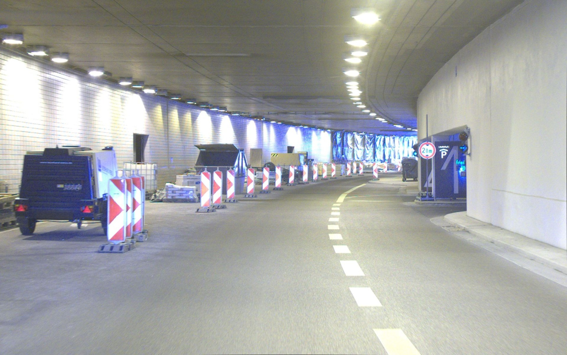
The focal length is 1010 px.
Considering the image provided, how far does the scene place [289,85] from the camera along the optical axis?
4025 centimetres

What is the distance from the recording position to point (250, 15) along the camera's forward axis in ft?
67.1

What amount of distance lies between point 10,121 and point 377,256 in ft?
41.8

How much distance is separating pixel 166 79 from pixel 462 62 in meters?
13.2

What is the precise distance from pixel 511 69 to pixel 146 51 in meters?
10.8

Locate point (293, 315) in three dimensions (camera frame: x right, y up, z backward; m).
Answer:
(0.12, -1.39, -9.99)

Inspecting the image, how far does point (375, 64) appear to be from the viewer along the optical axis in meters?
31.1

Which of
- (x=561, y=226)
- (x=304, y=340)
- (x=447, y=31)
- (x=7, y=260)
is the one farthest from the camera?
(x=447, y=31)

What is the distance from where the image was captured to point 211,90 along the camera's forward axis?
4403 centimetres

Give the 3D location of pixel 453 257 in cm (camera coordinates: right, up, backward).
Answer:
(270, -131, -1590)

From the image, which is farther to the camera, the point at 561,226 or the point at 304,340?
the point at 561,226

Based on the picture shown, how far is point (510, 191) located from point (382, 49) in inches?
280

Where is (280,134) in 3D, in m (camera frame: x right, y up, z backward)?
(-0.13, 2.99, -77.35)

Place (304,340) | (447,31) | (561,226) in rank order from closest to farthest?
(304,340) < (561,226) < (447,31)

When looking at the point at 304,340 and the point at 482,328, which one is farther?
the point at 482,328

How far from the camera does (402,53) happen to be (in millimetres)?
27686

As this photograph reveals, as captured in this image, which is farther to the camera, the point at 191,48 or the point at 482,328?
the point at 191,48

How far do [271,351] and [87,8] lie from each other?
1301 centimetres

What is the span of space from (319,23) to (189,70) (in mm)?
12469

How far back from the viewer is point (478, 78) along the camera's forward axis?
2519 cm

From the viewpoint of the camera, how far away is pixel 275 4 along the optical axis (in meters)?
19.0

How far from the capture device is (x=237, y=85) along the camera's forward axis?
40.3m

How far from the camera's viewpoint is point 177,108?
157 feet
